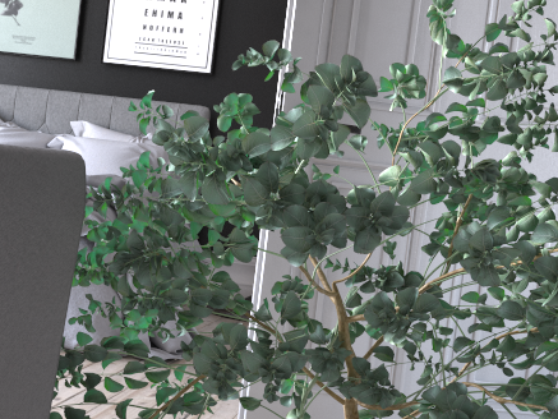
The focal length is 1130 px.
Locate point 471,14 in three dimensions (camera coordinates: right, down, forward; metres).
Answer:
(0.57, -0.58, 3.39)

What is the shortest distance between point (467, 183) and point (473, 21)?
1.85 m

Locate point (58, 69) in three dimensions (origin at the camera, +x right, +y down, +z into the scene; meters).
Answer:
(-1.55, -0.98, 7.90)

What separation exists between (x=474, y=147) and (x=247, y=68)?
601 centimetres

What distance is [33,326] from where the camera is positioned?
1244 millimetres

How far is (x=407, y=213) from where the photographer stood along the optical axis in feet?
3.84

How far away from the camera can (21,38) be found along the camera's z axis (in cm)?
788

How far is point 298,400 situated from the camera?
180 centimetres

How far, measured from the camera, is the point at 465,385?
1.41m

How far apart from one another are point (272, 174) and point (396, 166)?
0.62 ft

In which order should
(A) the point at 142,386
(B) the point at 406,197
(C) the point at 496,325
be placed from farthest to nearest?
(A) the point at 142,386 → (C) the point at 496,325 → (B) the point at 406,197

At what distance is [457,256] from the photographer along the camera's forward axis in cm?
177

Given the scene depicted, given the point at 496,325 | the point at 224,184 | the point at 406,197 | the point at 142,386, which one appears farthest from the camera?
the point at 142,386

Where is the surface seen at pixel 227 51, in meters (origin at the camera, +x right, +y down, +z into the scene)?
(-0.35, -1.07, 7.75)

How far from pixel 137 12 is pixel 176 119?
81 centimetres

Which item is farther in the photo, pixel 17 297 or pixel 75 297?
pixel 75 297

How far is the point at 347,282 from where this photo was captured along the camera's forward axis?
1573 millimetres

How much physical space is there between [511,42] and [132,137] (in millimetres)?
4397

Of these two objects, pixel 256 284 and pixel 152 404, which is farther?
pixel 152 404

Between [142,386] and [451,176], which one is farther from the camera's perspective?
[142,386]

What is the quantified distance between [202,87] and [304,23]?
450 centimetres

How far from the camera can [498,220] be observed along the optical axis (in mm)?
1432

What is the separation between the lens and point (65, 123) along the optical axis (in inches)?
304
